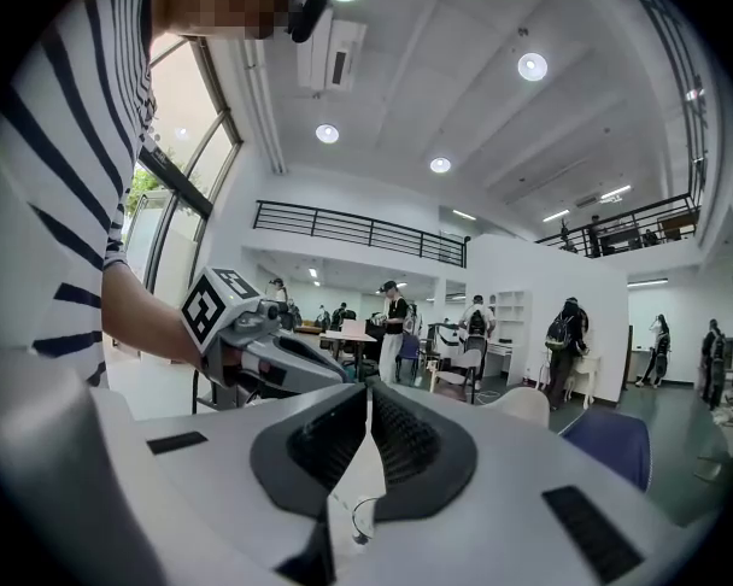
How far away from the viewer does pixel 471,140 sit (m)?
3.22 m
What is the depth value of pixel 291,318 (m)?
2.33 m
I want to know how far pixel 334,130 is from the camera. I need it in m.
3.13 m
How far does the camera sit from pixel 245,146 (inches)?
114 in
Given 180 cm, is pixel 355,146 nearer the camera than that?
No
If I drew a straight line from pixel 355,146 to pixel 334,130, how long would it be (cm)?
104 cm
